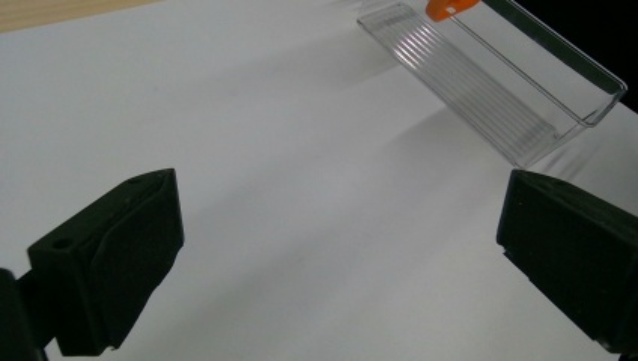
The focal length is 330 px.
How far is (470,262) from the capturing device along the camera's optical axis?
25.9 cm

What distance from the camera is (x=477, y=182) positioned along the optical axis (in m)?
0.303

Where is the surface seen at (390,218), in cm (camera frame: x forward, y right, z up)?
(26.3, 5.7, -3.1)

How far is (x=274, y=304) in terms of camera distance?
211mm

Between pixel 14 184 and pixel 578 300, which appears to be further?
pixel 14 184

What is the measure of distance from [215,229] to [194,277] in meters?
0.035

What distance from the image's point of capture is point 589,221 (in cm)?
6.6

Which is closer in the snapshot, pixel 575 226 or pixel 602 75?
pixel 575 226

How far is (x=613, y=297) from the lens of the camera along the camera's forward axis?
0.062 m

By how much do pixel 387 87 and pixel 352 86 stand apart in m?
0.039

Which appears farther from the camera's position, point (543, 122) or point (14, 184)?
point (543, 122)

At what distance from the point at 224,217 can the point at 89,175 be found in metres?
0.099

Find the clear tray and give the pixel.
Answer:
(519, 83)

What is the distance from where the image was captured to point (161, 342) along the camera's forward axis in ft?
0.615

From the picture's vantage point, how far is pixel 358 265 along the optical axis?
9.36 inches

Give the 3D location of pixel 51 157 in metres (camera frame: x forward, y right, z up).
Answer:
(0.228, -0.188, 0.017)

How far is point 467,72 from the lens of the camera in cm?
38.4

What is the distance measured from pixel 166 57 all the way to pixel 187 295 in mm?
216
